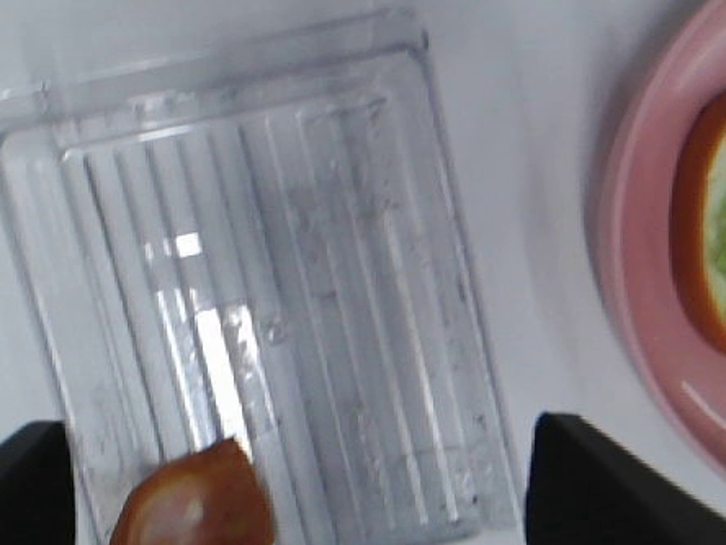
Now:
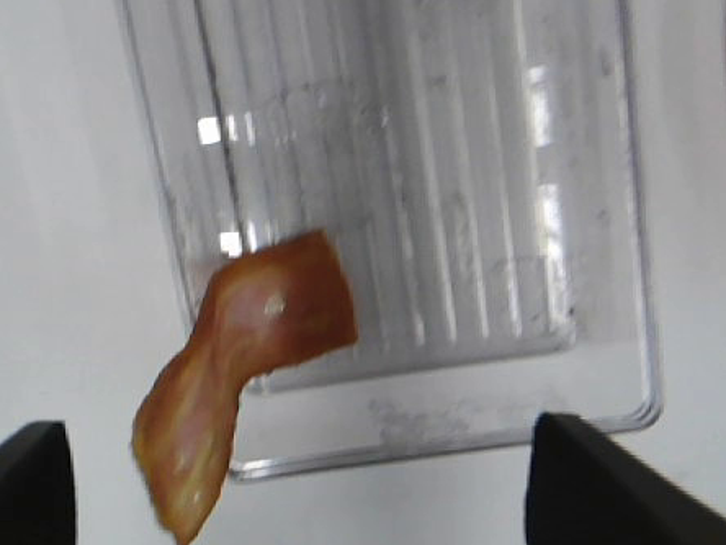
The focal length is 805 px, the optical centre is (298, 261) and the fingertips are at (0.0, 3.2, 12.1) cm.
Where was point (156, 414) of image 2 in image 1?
out of view
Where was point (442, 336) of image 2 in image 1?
[353, 532]
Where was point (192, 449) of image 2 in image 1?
out of view
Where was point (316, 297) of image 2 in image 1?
[233, 502]
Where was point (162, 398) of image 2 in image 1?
out of view
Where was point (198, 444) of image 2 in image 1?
out of view
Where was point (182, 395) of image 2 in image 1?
out of view
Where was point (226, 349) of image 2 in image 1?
out of view
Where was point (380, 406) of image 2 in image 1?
out of view
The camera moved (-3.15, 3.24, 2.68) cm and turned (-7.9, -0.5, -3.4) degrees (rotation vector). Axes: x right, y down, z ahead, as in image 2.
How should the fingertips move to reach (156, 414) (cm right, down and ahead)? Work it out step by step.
Same point in image 1: out of view, so can't triangulate
Depth by eye ≈ 19.7 cm
Right of the camera = (x - centre x) × depth / focal length = (156 - 298) × 19.7 / 805 = -3.5 cm
Down from the camera = (y - centre y) × depth / focal length = (414 - 261) × 19.7 / 805 = 3.7 cm
Offset = (right, down, depth) - fingertips = (-3.5, 3.7, 19.7) - (0.0, 3.2, 12.1) = (-3.5, 0.5, 7.6) cm
Would closing now pinch that exact spot? no
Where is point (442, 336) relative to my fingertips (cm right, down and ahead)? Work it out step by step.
Same point in image 1: (353, 532)
Lens distortion: small
With the camera's turn undone = (353, 532) rotated by (7.9, 0.5, 3.4) degrees = (346, 416)
Shift in x = 346 - 442 = -96 px
Pixels from centre = 346 - 298 = 48 px
Depth = (focal length × move right - pixels from centre × move ahead) / shift = (805 × (-3.15) - 48 × 2.68) / (-96) = (-2535.75 - 128.64) / (-96) = -2664.39 / (-96) = 27.8 cm
Right of the camera = (x - centre x) × depth / focal length = (442 - 298) × 27.8 / 805 = 5.0 cm
Down from the camera = (y - centre y) × depth / focal length = (336 - 261) × 27.8 / 805 = 2.6 cm
Offset = (right, down, depth) - fingertips = (5.0, 2.6, 27.8) - (0.0, 3.2, 12.1) = (5.0, -0.6, 15.7) cm
Would closing now pinch that exact spot? no
